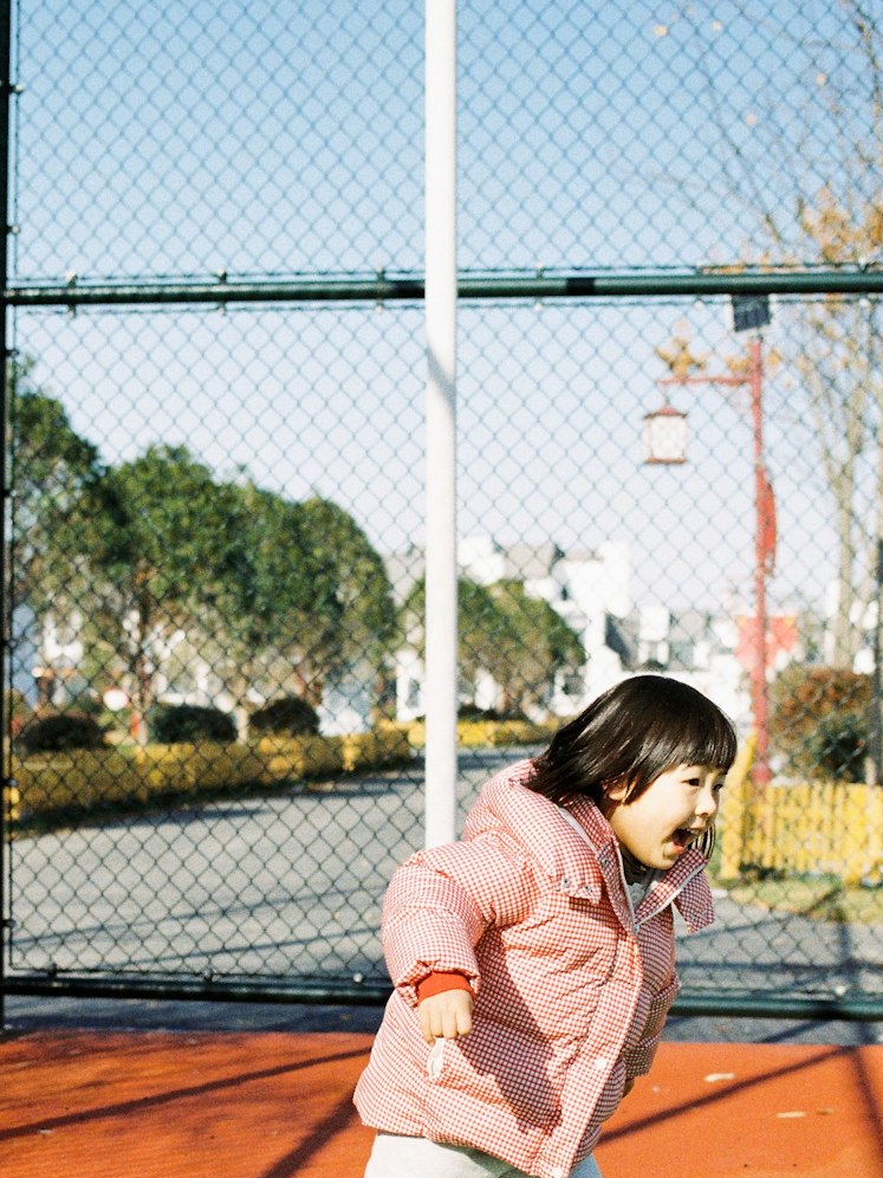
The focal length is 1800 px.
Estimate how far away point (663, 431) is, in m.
10.602
